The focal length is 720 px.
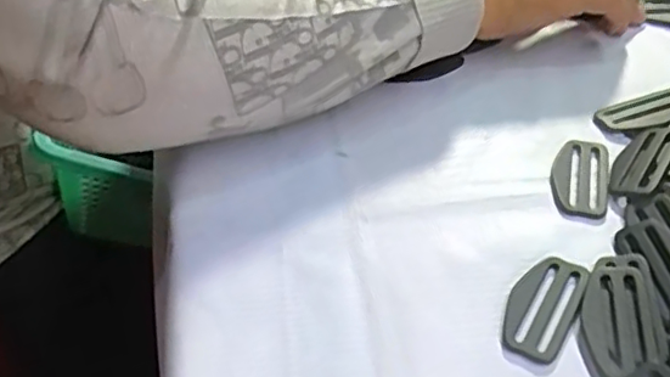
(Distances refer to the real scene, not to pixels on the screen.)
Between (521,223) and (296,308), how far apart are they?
12.6 cm

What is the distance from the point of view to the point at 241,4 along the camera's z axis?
1.181ft

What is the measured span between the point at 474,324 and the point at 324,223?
9.3 cm

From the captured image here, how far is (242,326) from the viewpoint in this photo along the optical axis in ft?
1.06

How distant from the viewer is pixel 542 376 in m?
0.30

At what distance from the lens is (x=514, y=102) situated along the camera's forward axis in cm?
45.1

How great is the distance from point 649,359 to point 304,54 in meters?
0.22

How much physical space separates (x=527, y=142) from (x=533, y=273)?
0.11 meters

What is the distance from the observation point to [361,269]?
1.129ft

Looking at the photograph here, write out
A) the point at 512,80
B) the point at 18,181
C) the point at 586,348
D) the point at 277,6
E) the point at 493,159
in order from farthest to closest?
the point at 18,181, the point at 512,80, the point at 493,159, the point at 277,6, the point at 586,348

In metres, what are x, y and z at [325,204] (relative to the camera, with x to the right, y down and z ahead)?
(-0.005, 0.009, 0.381)

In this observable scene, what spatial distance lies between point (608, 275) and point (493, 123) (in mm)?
133

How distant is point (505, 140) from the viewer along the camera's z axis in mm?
423

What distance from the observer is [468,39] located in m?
0.45

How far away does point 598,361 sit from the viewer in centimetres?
30.2

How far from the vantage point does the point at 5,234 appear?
55.7 centimetres

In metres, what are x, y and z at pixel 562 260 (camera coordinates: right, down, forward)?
(0.109, 0.035, 0.344)

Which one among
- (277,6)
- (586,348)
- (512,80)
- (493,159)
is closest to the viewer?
(586,348)

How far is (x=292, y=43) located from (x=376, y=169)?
0.09 metres

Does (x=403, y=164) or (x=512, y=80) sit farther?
(x=512, y=80)

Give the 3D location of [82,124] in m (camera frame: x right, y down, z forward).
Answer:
(-0.123, -0.031, 0.349)

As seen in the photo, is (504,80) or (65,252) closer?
(504,80)

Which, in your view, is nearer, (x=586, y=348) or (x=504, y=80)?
(x=586, y=348)
